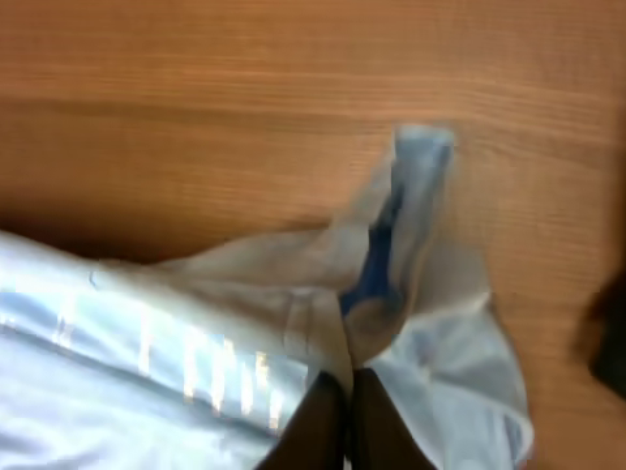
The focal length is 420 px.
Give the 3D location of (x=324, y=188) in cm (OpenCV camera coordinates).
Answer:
(0.8, -2.9, 26.7)

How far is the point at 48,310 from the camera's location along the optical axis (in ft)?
0.99

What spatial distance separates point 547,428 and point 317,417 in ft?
0.79

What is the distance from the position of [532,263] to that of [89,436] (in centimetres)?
32.3

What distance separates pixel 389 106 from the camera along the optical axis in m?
0.25

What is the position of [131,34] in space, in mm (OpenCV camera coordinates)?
(-122, -135, 292)

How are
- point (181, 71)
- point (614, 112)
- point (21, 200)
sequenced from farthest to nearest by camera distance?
point (21, 200)
point (181, 71)
point (614, 112)

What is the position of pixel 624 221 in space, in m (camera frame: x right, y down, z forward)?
(0.176, -0.008, 0.225)

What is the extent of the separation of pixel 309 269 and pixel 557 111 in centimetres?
17.2

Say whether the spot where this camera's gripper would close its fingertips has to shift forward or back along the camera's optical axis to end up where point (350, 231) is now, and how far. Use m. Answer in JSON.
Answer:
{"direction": "forward", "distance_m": 0.164}

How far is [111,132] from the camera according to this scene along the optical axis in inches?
11.81

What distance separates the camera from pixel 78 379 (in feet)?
1.01

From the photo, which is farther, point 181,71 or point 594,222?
point 181,71

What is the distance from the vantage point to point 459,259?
247 mm

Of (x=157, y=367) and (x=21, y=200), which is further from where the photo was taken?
(x=21, y=200)

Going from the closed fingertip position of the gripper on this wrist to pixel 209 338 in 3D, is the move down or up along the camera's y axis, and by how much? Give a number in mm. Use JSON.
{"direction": "down", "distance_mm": 31}

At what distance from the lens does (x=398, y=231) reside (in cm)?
25.5

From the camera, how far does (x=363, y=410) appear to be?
2.77 inches

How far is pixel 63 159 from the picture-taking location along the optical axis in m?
0.31

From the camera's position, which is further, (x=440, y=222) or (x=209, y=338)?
(x=209, y=338)

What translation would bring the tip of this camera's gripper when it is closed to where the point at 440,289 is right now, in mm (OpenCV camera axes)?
(67, -3, 148)

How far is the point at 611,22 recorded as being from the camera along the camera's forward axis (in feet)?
0.72

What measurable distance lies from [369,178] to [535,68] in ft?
0.37

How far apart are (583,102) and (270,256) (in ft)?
0.67

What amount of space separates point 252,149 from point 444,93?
0.12 meters

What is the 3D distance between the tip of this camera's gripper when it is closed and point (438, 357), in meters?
0.16

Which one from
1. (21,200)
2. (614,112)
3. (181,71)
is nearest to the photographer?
(614,112)
